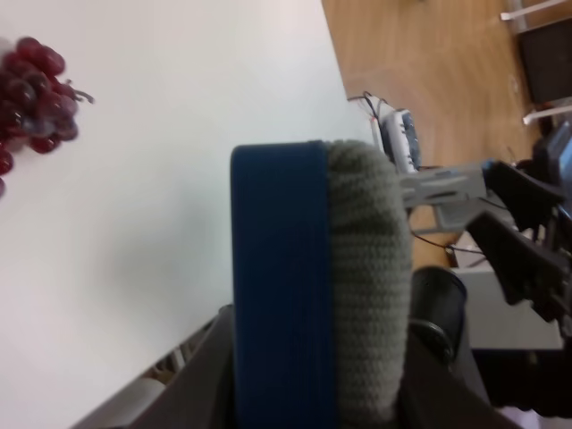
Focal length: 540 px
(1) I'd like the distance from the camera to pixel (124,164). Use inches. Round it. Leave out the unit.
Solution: 20
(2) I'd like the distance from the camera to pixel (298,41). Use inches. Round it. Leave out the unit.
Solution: 32
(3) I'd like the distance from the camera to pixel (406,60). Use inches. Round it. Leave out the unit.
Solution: 123
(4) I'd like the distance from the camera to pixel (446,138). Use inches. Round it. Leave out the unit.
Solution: 139
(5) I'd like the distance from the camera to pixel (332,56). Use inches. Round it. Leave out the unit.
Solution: 35
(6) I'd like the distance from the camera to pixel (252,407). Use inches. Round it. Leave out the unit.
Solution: 3
